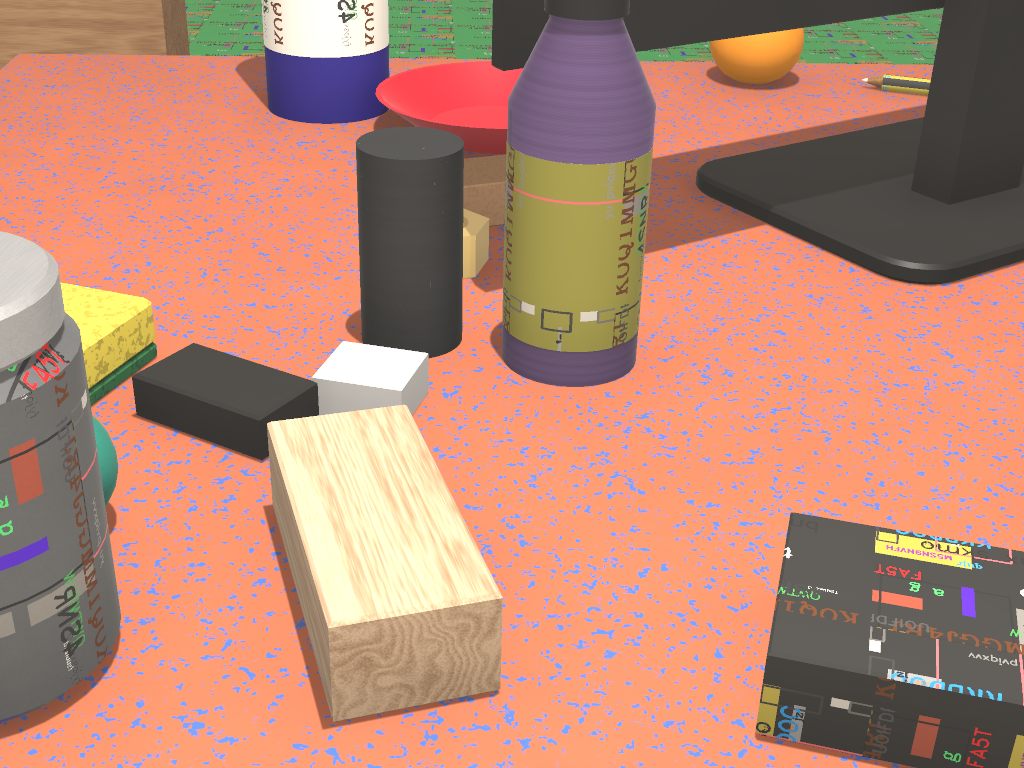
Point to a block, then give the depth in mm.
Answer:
(222, 397), 448 mm

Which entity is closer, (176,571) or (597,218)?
(176,571)

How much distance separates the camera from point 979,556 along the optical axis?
0.360 meters

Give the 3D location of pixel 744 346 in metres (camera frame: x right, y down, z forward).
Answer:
(0.095, -0.015, 0.534)

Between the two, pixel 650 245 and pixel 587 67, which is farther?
pixel 650 245

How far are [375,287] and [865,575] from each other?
9.14 inches

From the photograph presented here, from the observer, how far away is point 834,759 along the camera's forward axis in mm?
328

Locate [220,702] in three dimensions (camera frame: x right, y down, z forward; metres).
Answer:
(-0.076, 0.083, 0.340)

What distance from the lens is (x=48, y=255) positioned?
31.7 cm

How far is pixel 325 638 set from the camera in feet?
1.073

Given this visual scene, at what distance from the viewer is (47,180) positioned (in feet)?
2.253

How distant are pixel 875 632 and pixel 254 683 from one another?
16.2cm

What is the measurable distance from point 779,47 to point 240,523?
1.910 feet

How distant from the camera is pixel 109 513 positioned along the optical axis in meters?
0.415

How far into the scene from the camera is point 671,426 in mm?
474

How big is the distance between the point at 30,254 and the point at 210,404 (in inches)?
5.38

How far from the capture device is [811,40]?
3902 millimetres

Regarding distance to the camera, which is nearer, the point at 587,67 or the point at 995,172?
the point at 587,67
